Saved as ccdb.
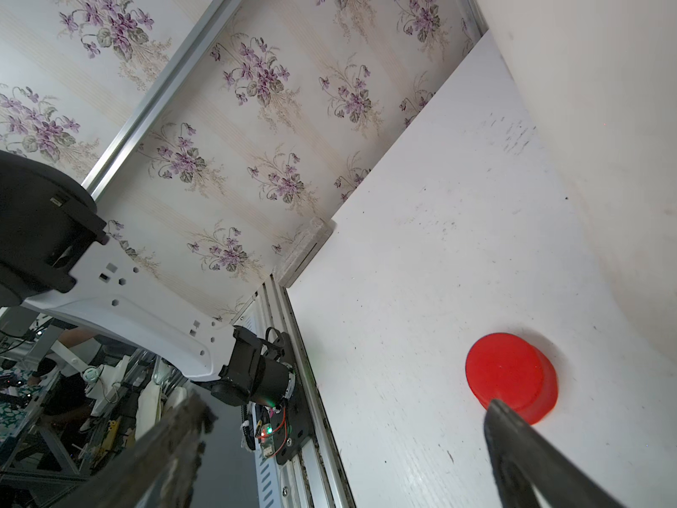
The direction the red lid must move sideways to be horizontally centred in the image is left.
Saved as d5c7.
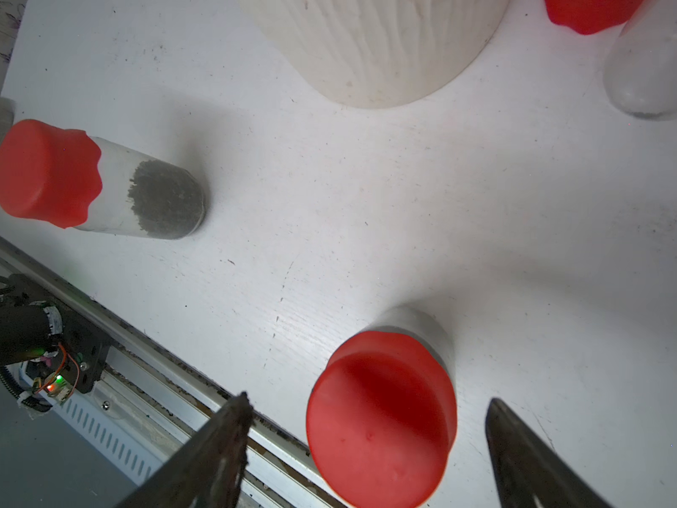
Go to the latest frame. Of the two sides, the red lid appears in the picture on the left.
